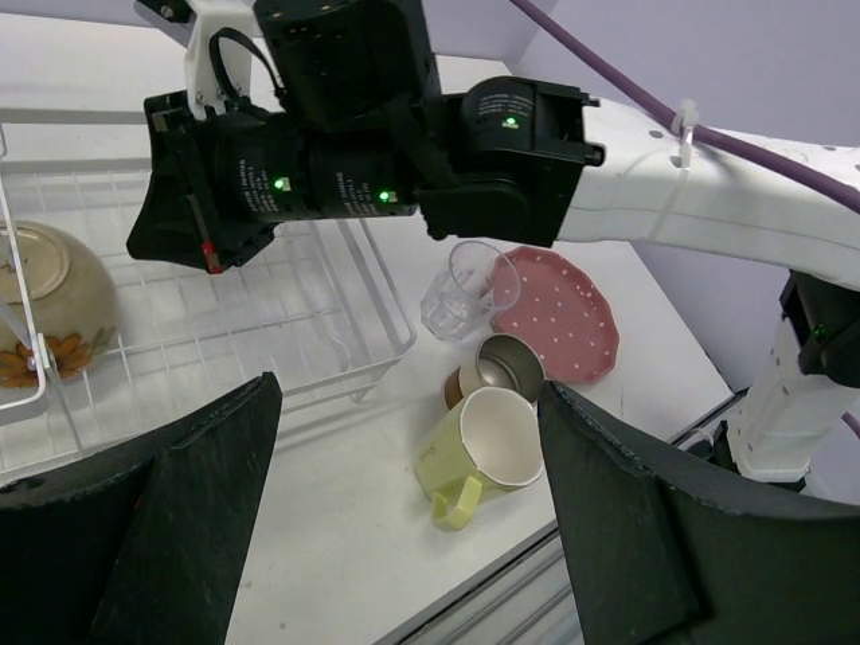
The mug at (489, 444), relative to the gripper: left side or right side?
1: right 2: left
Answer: 1: right
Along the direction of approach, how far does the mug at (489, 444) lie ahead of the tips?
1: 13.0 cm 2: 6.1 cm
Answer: 1: 13.0 cm
